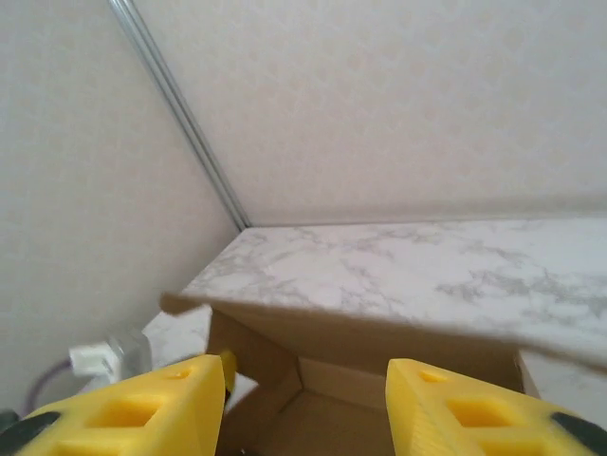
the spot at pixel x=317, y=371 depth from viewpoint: 43.0 cm
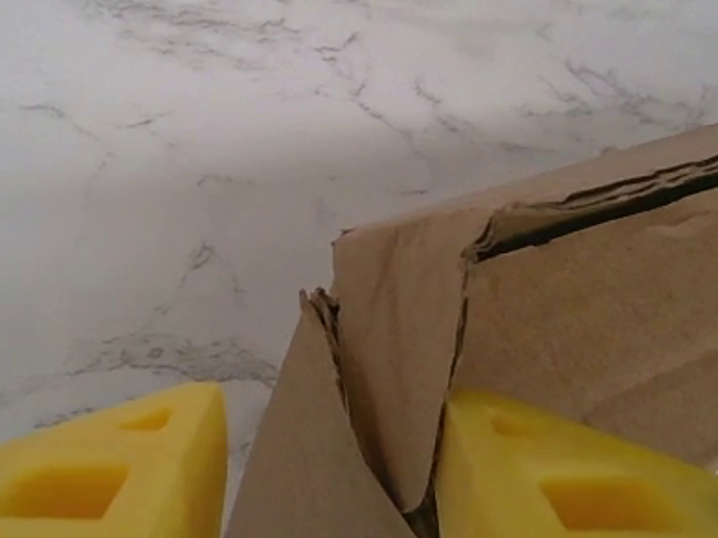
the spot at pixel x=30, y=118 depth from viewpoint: 29.8 cm
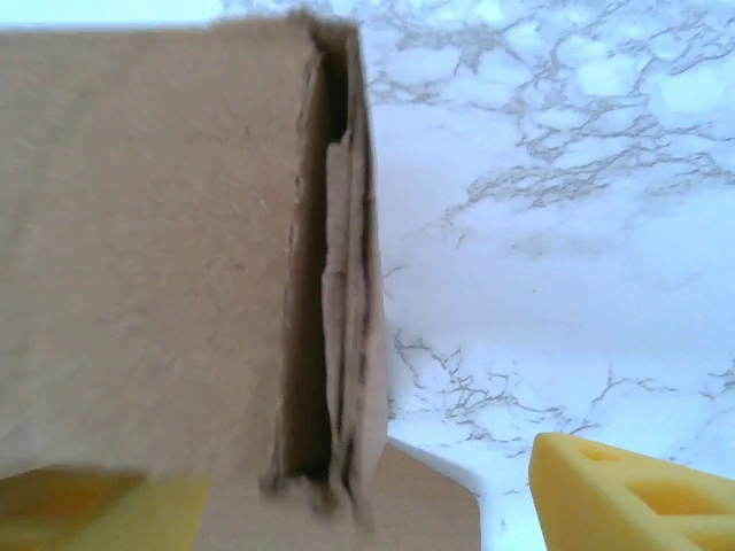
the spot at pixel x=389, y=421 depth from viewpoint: 19.4 cm
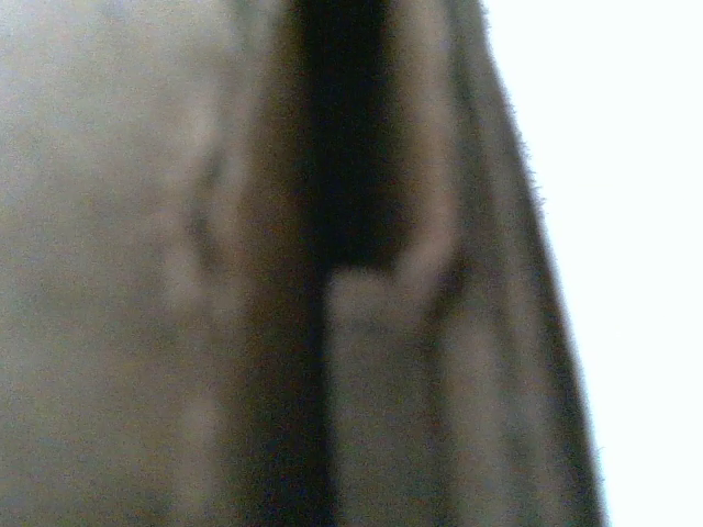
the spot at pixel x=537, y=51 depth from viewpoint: 19.4 cm
